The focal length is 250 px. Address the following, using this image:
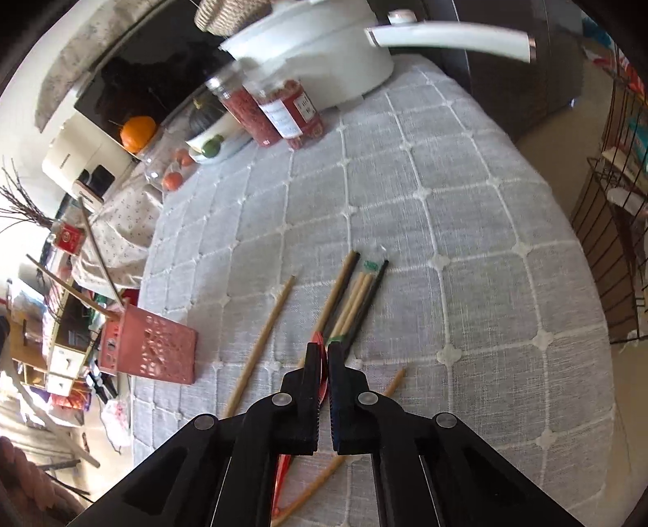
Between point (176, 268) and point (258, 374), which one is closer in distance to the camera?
point (258, 374)

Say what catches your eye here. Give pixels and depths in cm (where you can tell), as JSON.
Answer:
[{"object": "thin red utensil", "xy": [322, 366]}, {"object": "grey checked tablecloth", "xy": [467, 251], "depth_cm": 16.9}]

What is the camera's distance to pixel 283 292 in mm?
225

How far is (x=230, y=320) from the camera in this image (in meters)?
0.243

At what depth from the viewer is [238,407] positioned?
19.5 cm

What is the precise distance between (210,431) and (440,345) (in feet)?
0.483

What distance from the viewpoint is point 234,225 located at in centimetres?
30.4

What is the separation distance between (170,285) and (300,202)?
22.9 cm

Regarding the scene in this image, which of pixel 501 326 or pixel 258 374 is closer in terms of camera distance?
pixel 501 326

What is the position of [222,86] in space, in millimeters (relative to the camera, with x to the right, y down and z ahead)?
(-133, -239, 255)

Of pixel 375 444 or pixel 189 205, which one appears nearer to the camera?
pixel 375 444

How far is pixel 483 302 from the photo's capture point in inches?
5.86

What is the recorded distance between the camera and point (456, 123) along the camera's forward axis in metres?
0.221

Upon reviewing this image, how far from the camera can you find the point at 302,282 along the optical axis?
0.735 feet

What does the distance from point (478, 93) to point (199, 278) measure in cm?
58.7

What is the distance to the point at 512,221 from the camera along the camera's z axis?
0.522 ft

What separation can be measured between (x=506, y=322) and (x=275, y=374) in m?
0.184

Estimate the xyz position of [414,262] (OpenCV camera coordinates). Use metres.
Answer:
(0.070, -0.001, 0.185)
